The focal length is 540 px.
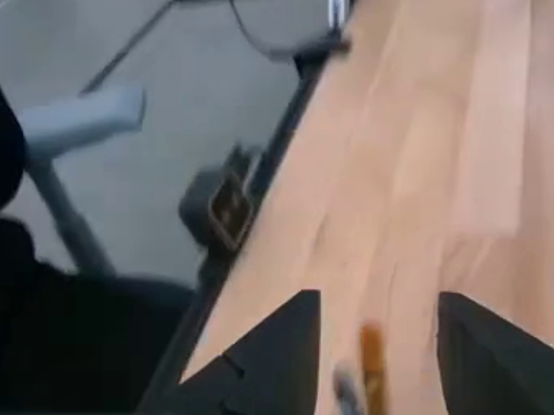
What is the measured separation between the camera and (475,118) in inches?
16.67

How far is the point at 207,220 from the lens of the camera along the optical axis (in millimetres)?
374

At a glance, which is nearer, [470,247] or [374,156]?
[470,247]

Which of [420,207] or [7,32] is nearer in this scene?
[420,207]

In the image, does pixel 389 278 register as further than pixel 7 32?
No

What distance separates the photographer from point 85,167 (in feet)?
7.181

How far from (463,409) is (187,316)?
1.000 feet

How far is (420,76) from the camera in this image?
48.6cm

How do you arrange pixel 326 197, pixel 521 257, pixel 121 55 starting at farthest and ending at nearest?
pixel 121 55 → pixel 326 197 → pixel 521 257

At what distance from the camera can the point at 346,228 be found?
0.385 meters

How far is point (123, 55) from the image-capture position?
284.0cm

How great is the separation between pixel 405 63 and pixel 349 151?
129 mm

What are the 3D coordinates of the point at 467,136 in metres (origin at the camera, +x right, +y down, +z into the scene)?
(0.151, -0.056, 0.411)

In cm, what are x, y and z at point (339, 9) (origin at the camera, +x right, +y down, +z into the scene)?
(7.3, -22.3, 60.3)

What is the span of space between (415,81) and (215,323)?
0.928 feet

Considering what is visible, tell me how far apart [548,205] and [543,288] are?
6.8 centimetres

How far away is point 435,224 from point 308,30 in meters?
0.383

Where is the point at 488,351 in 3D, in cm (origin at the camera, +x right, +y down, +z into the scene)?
(3.1, 2.1, 7.4)

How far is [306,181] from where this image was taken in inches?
17.21

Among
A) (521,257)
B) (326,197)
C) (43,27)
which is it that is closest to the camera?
(521,257)

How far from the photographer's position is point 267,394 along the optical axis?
0.063 metres

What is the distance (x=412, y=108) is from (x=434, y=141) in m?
0.052

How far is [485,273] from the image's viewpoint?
0.320 metres
